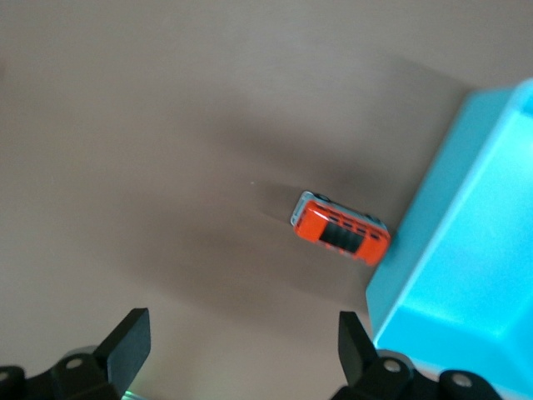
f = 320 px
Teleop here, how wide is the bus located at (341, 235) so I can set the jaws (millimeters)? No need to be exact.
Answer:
51 mm, roughly.
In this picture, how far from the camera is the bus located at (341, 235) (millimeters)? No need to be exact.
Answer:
Roughly 381 mm from the viewpoint.
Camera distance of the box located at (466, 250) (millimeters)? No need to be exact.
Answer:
I'd say 430 mm.
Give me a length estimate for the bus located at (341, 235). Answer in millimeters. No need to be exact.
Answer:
around 123 mm
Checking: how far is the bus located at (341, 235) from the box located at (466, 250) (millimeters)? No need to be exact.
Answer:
Best guess: 189 mm.
